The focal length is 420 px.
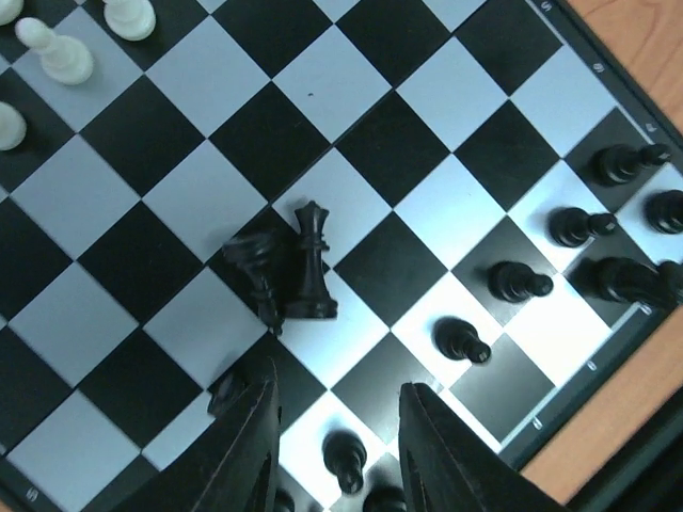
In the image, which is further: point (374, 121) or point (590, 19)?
point (590, 19)

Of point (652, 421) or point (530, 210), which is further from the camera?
point (652, 421)

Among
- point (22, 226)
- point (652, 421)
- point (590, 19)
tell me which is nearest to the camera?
point (22, 226)

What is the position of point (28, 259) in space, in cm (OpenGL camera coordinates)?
(-10.8, -0.1, -14.4)

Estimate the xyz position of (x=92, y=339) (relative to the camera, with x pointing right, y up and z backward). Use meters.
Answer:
(-0.086, -0.029, -0.146)

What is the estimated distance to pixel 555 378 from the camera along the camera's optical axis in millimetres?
161

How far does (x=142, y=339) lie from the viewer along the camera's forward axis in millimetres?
147

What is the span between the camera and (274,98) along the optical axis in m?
0.151

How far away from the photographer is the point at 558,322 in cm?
16.1

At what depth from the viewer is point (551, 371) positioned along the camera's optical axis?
161 millimetres

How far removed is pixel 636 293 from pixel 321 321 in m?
0.115

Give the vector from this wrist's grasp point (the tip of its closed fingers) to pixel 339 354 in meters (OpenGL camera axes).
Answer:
(0.000, -0.001, -0.058)

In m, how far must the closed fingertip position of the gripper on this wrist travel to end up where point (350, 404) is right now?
0.062

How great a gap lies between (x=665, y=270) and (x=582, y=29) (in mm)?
98

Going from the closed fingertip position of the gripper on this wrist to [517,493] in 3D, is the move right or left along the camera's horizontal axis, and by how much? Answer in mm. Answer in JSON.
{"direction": "right", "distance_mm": 22}

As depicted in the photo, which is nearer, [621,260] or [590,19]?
[621,260]

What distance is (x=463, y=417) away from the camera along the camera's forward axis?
15.8cm

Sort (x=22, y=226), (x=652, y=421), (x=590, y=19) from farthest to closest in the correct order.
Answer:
(x=652, y=421) → (x=590, y=19) → (x=22, y=226)

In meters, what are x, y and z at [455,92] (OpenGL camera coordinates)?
(0.044, 0.063, -0.157)

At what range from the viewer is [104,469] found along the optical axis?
14.7 centimetres

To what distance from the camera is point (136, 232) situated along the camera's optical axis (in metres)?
0.147

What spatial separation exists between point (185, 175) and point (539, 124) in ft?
0.442

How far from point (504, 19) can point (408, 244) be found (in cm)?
9.5

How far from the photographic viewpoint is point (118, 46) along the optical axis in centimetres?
14.5

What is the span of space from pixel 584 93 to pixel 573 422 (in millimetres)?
137

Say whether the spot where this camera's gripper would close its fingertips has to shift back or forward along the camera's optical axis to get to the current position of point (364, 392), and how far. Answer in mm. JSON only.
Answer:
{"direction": "forward", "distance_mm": 59}

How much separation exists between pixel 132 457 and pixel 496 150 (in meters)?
0.175
